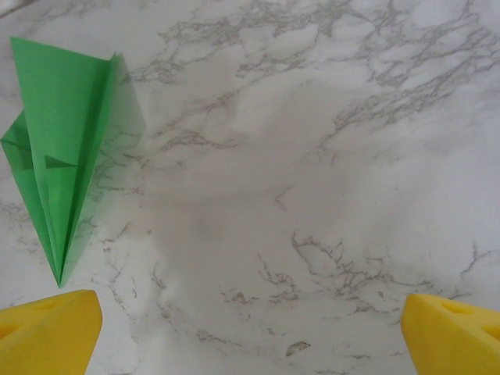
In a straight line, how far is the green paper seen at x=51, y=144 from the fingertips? That's about 9.3 in.
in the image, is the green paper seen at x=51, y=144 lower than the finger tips No.
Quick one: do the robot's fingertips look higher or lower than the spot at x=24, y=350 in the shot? In the shot, the robot's fingertips appear higher than the spot at x=24, y=350.
